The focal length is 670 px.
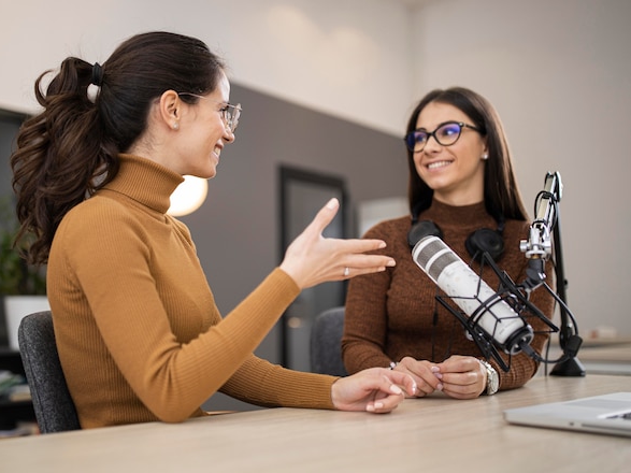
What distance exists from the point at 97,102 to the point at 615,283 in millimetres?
4073

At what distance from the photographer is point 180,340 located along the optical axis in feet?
4.08

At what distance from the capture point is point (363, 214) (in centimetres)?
531

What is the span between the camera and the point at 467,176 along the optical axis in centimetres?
203

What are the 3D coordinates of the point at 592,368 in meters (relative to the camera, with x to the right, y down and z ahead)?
(0.97, 0.46, 2.35)

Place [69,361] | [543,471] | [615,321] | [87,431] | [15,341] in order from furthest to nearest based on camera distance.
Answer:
[615,321] > [15,341] > [69,361] > [87,431] > [543,471]

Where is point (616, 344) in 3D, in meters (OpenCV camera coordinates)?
(1.56, 0.56, 3.47)

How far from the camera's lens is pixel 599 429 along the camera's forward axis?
93 cm

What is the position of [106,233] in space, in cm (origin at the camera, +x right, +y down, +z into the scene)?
(-35, 0, 111)

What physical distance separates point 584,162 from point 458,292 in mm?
3993

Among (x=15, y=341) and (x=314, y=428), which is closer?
(x=314, y=428)

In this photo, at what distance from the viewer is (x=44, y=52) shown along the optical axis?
3395 mm

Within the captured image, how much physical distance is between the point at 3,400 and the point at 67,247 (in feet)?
8.97

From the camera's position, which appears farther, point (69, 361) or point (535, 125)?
point (535, 125)

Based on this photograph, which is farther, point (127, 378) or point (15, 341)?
point (15, 341)

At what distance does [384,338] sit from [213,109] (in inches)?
34.5

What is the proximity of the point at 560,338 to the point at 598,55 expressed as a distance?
3.64 metres

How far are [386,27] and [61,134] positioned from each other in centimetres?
485

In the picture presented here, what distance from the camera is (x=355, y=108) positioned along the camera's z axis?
5376 mm

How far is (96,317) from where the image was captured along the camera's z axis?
1074mm

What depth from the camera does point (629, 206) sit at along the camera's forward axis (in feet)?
15.0

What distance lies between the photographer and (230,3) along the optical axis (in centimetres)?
443

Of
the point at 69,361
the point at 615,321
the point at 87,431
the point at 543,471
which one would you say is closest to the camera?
the point at 543,471
